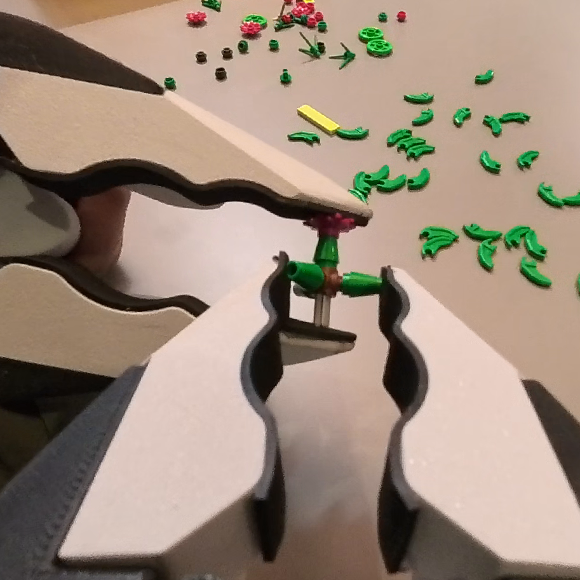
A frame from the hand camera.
Okay, point (185,296) versus point (451,96): which one's closer to the camera?
point (185,296)
In this picture, how far from the camera is point (34,202), in centimetres? A rough figure will do. Don't use digits.
sixteen centimetres
Tell me if point (509,495) is nearer to the camera than 10 centimetres.
yes
So how far away from us is point (322,542) in this picture, in centimetres? A rough figure will do. Don't use digits.
seventeen centimetres
which of point (447,68) and point (500,373) does the camera see from farther away
point (447,68)
Distance of point (185,296) relative to point (451,96), in centimetres? A rough figure will do. Don't use digits.
twenty-seven centimetres
